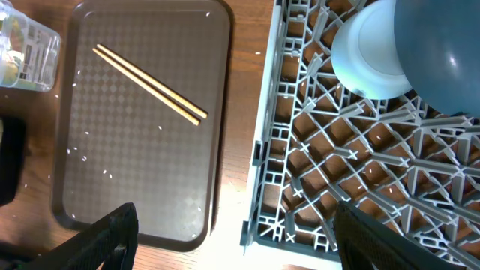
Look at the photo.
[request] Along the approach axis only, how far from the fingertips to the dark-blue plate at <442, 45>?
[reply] 17.3 cm
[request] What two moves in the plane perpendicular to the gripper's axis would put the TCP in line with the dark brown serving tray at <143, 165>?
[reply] Left 16.2 cm and down 14.9 cm
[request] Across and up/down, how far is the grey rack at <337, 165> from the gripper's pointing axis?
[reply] Right 14.5 cm and down 11.9 cm
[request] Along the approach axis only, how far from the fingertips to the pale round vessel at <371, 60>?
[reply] 20.3 cm
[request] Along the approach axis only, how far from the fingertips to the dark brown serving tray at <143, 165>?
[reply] 28.0 cm
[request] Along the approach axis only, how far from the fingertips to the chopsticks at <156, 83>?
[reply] 33.4 cm
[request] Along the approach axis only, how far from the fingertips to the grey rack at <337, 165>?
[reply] 23.4 cm
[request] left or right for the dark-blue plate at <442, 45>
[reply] Right
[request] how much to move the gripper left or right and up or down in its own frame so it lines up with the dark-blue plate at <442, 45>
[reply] Right 19.4 cm and up 5.2 cm
